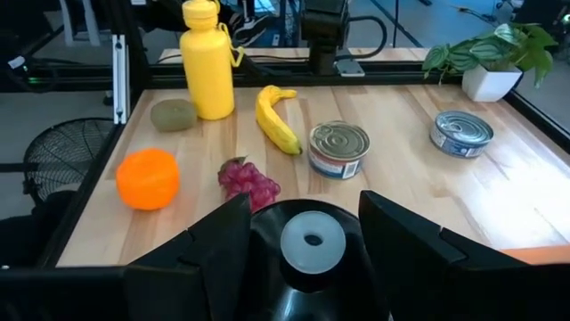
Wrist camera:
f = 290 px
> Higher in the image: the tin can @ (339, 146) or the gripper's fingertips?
the tin can @ (339, 146)
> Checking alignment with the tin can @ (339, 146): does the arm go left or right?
right
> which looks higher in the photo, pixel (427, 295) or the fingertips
the fingertips
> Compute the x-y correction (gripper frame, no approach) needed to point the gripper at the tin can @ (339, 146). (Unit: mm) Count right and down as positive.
(66, 71)
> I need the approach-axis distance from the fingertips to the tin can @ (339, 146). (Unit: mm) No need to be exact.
283
